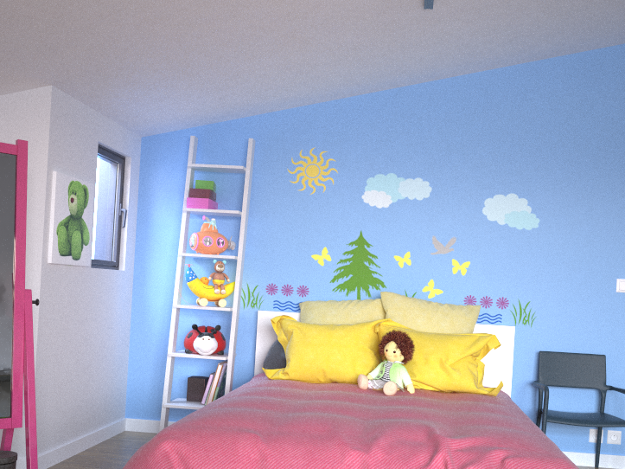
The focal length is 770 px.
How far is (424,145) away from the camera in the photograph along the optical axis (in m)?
4.69

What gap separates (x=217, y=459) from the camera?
257 cm

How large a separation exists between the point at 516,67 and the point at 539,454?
2.77 meters

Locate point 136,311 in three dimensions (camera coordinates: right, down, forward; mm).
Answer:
(-1107, 489, 4839)

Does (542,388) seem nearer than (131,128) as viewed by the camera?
Yes

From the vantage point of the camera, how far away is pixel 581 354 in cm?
443

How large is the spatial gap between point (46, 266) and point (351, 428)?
1.79 meters

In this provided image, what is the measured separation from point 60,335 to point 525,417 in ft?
7.58

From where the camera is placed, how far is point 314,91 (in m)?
4.53

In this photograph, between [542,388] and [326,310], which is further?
[326,310]

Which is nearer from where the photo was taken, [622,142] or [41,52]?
[41,52]

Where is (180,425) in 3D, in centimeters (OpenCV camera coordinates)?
(-48, 70, 278)

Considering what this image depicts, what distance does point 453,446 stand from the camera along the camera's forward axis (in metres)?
2.59

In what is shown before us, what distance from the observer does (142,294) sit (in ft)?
15.9

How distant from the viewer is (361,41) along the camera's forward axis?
12.5 feet

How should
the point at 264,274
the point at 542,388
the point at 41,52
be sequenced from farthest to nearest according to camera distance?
the point at 264,274 → the point at 542,388 → the point at 41,52

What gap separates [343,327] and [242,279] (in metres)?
0.95

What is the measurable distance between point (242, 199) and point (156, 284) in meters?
0.76

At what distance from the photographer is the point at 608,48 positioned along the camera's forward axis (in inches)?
181

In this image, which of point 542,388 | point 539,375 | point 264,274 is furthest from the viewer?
point 264,274

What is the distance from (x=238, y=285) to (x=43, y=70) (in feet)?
5.35

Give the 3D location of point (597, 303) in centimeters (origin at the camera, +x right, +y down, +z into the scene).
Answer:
(170, 41, 449)

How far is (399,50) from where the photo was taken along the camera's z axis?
4.04 m
